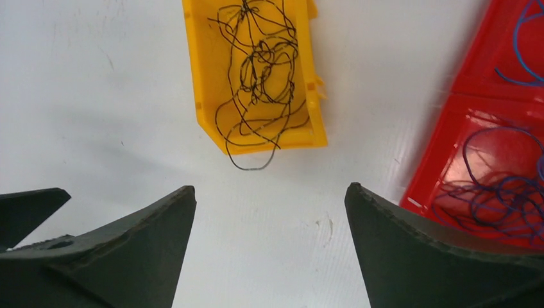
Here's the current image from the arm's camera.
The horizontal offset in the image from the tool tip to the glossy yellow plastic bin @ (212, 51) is 6.6 cm to the left.
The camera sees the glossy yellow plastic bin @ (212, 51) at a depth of 31.1 cm.
